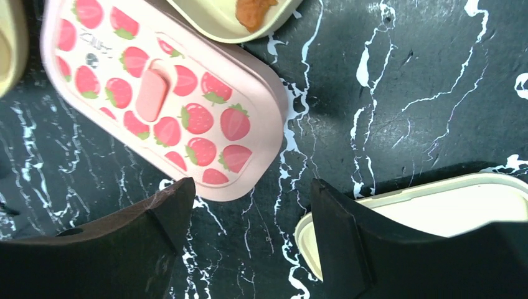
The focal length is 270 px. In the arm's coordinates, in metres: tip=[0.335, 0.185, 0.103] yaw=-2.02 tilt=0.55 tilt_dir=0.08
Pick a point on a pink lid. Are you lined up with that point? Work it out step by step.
Pink lid: at (191, 107)
Spot straight below the gripper: (268, 157)
Error right in the image ≈ -0.053 m
Error up in the image ≈ 0.031 m
Image right, in the arm's axes = (cos(yaw), sin(yaw)) = (cos(-2.02), sin(-2.02)) = (-0.434, -0.901)
Image up, in the arm's axes = (-sin(yaw), cos(yaw)) = (0.901, -0.434)
Move = error right * image right + error up * image up = -0.053 * (-0.434, -0.901) + 0.031 * (0.901, -0.434) = (0.051, 0.034) m
Goal = tip + move = (0.335, 0.185) + (0.051, 0.034) = (0.386, 0.219) m
Length of the move = sqrt(0.051^2 + 0.034^2) = 0.061 m
Lined up (within 0.02 m)? 0.061 >= 0.02, so no
